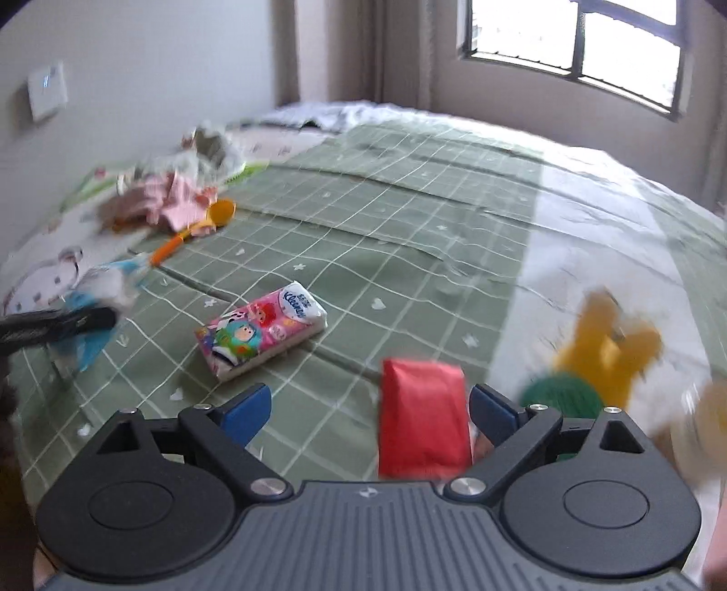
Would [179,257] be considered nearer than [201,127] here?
Yes

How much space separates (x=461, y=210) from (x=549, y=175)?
1.138 feet

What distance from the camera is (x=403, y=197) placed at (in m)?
0.535

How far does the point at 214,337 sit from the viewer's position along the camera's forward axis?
0.892 feet

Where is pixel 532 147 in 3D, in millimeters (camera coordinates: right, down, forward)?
(493, -484, 853)

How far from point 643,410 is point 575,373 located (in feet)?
0.322

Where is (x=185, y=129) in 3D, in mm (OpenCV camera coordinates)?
(-751, -727, 1093)

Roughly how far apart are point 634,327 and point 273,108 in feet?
5.649

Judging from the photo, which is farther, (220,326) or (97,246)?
(97,246)

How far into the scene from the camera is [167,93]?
942 mm

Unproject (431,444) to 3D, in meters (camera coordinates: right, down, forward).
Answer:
(0.046, 0.099, 0.229)

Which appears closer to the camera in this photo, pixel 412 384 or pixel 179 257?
pixel 412 384

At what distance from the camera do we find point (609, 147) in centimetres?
143.3

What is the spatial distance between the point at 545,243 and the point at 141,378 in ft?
1.734

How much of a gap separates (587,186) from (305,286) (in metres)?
0.695

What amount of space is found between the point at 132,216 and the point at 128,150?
0.758 m

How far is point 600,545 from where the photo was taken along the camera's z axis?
0.034 metres

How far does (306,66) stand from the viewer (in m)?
1.370

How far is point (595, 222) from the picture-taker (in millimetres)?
503

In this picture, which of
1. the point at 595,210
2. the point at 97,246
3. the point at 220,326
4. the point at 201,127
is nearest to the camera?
the point at 220,326

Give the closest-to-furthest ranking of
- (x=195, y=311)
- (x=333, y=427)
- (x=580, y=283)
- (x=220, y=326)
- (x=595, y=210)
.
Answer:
(x=333, y=427), (x=220, y=326), (x=195, y=311), (x=580, y=283), (x=595, y=210)

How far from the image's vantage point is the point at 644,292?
360 mm

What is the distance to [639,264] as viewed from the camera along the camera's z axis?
16.13 inches
